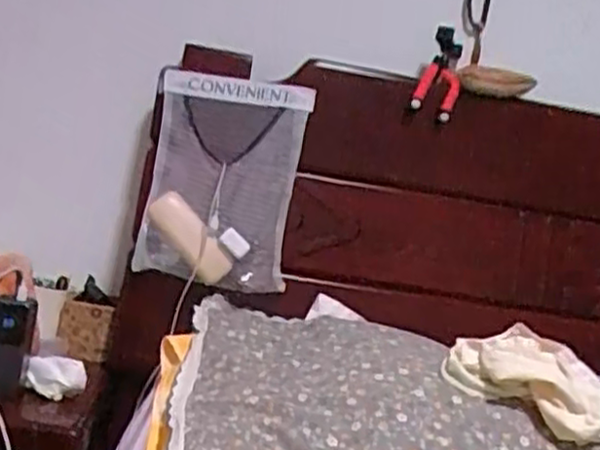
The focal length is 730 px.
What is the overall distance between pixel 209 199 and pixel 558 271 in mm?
627

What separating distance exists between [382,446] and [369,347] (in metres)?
0.23

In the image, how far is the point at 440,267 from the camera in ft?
4.28

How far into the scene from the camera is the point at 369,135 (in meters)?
1.47

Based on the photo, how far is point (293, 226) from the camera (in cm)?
127.6

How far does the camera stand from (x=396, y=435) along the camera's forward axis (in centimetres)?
81.9

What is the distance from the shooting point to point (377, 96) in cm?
134.0

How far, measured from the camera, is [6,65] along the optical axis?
61.02 inches

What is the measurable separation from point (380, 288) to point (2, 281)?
24.34 inches

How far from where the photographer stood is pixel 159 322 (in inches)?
47.61

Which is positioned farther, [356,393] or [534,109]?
[534,109]

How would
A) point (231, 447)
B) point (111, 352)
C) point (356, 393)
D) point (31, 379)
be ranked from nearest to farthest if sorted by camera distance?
point (231, 447) < point (356, 393) < point (31, 379) < point (111, 352)

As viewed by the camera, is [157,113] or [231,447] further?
[157,113]

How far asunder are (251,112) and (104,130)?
14.85 inches

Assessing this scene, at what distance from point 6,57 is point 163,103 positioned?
0.47 m

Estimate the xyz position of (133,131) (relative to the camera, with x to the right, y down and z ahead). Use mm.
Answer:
(-322, -180, 1408)

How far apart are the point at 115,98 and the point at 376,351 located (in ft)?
2.55

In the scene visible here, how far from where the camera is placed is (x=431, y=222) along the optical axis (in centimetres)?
132.8

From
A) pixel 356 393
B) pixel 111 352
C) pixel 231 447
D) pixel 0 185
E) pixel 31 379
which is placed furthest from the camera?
pixel 0 185

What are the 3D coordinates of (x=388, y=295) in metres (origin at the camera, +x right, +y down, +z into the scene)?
(0.152, 0.122, 1.268)

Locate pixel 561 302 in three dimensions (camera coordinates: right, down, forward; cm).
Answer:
(45.7, 13.5, 129.0)

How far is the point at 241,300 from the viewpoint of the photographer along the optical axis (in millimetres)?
1218

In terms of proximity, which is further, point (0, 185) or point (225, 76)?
point (0, 185)
